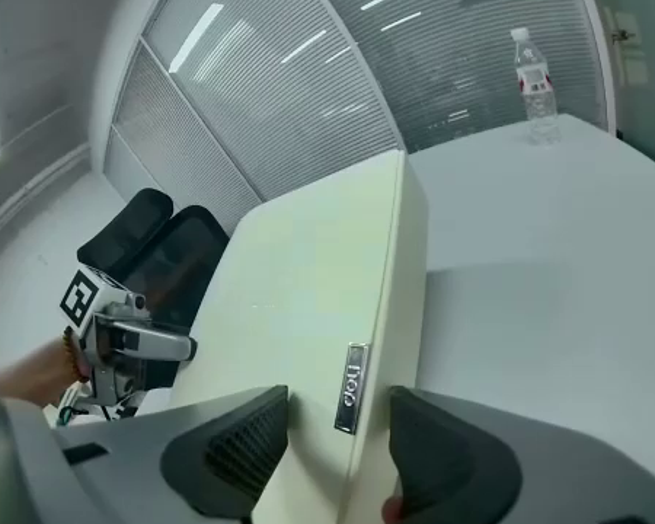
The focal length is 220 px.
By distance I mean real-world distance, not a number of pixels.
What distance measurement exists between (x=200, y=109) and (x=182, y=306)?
1428mm

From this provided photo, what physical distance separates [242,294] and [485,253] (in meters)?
0.26

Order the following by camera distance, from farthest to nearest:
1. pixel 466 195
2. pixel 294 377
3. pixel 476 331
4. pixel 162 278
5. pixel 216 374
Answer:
pixel 162 278 → pixel 466 195 → pixel 476 331 → pixel 216 374 → pixel 294 377

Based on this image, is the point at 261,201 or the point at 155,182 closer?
the point at 261,201

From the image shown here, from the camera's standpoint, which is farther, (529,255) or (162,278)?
(162,278)

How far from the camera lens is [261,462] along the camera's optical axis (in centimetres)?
6.3

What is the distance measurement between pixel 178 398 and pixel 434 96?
1291 millimetres

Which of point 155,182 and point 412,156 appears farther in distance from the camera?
point 155,182

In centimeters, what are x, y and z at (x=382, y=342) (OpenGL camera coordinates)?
(2.5, -3.6, -9.4)

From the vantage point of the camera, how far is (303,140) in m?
1.23

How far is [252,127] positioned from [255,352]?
1521 mm

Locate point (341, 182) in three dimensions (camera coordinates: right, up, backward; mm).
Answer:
(9, 56, -153)

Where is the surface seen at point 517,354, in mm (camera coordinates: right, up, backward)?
(149, -70, -129)

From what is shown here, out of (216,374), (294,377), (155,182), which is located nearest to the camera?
(294,377)

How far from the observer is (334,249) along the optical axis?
5.05 inches

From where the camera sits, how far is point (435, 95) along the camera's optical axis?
0.84 meters

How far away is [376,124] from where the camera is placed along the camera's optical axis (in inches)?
40.51

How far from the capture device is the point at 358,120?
104.7 cm

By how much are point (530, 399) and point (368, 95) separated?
1.24 m

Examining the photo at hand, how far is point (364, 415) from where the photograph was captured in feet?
0.26

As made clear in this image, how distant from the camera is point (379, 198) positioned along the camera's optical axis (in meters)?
0.13

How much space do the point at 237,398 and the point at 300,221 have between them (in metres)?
0.12

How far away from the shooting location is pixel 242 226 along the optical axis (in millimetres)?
231
